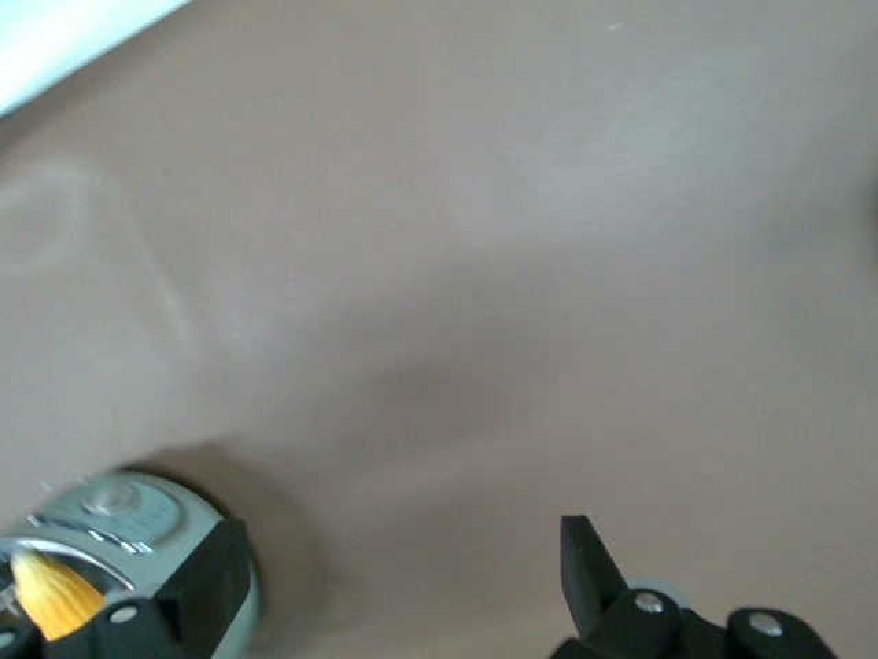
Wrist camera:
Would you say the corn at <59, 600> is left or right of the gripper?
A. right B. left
B
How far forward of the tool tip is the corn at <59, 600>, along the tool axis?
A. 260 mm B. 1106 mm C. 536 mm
A
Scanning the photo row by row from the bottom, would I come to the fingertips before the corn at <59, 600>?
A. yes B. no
B
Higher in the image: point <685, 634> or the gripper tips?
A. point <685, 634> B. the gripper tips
B
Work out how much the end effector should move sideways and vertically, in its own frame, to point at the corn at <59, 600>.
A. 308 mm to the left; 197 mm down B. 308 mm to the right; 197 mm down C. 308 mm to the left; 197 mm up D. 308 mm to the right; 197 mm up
A
